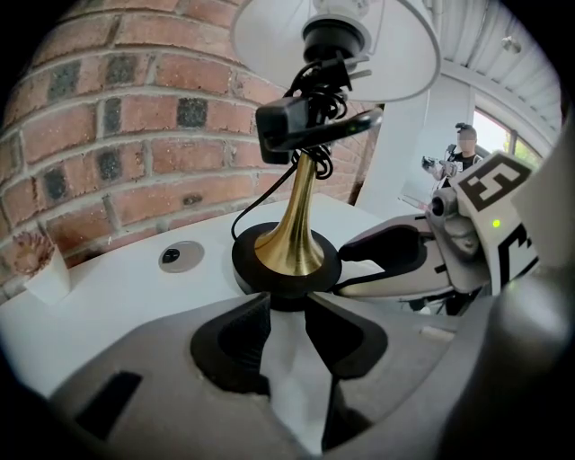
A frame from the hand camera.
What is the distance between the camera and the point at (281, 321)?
That's 4.3 in.
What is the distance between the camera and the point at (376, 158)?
That's 28.4 in.
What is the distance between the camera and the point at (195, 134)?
That's 5.8 in.
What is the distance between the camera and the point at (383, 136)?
That's 25.5 in.
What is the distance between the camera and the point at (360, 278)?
That's 4.3 in.
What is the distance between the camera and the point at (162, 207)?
That's 6.2 in.
